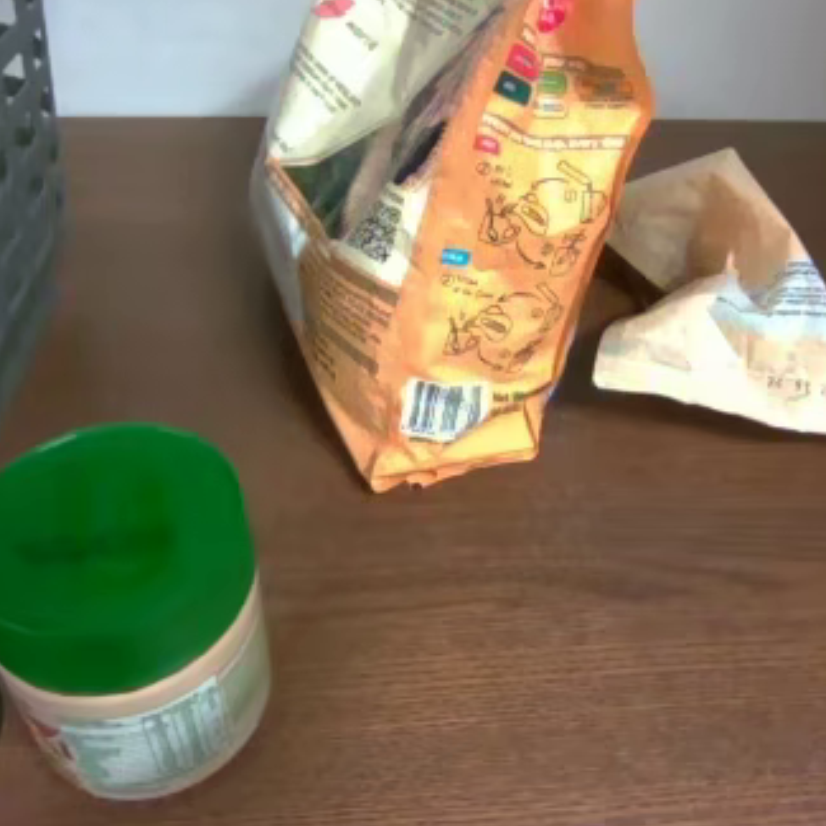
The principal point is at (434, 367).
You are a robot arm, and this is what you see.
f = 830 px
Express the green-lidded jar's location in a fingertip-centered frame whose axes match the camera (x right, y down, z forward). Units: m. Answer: [-0.075, 0.007, 0.094]
